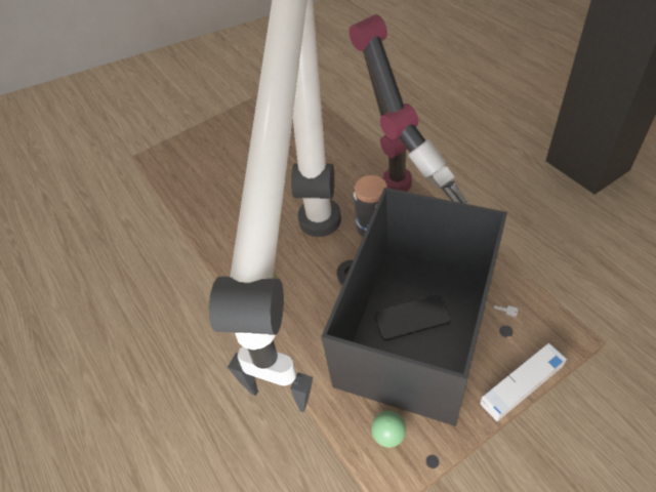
Operator: I want to know how far the ball near <388, 428> is from the camera. A rough figure will do.
Robot: 1.0 metres
Operator: Range to point <382, 284>? A rough figure will do.
Robot: 1.3 metres
Operator: What distance separates the box near <523, 381> from the camera? A rough figure will do.
Robot: 1.1 metres
Operator: If I'm looking through this camera, how far away is point <28, 448>? A rough figure will do.
Robot: 1.8 metres
Operator: Estimate the camera's range to point <116, 289>. A rough figure will do.
Robot: 2.2 metres
Operator: Seen from the camera, which is farther off, point <415, 455> or point <461, 274>?
Robot: Point <461, 274>
Operator: Report the depth value at point <539, 351>. A rough figure will do.
Robot: 1.1 metres
Operator: Guess how far point <94, 235> is from the lens. A rough figure will do.
Robot: 2.4 metres
